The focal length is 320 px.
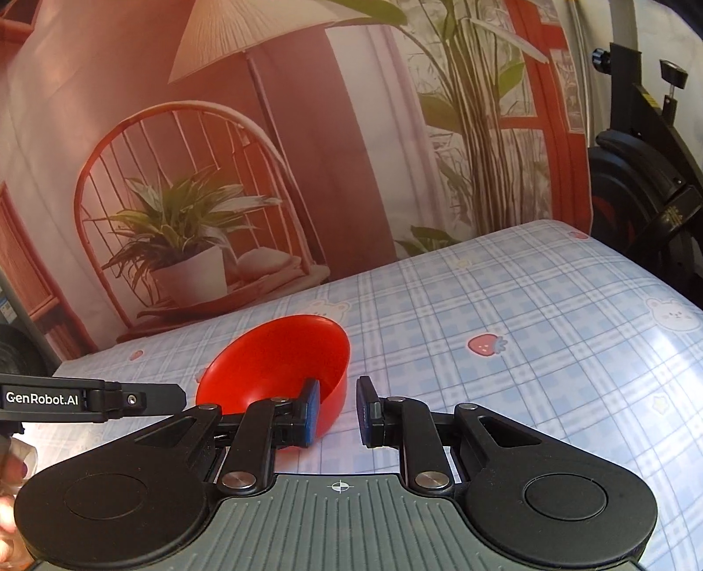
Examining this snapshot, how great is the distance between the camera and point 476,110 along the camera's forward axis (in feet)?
1.244

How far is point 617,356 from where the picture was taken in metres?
0.173

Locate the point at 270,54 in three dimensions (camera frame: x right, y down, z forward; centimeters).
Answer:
(-8.7, -33.2, 33.5)

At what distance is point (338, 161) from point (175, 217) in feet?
0.854

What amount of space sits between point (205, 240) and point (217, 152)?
5.50 inches

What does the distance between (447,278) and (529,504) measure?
11.79 inches

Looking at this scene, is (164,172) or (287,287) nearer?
(164,172)

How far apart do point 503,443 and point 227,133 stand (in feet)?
1.532

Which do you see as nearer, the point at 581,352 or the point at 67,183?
the point at 581,352

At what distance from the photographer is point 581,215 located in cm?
44.8

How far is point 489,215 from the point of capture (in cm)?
47.1

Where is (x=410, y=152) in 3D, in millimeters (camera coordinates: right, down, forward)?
(104, -218, 423)

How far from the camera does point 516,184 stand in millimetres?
433

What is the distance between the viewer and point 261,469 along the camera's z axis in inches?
2.39

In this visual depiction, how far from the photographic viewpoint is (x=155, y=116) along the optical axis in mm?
365

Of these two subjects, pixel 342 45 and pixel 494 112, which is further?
pixel 494 112

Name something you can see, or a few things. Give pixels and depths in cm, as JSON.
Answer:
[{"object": "tablecloth", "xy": [549, 330], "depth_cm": 22.1}]

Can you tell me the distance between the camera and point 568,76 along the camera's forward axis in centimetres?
32.6
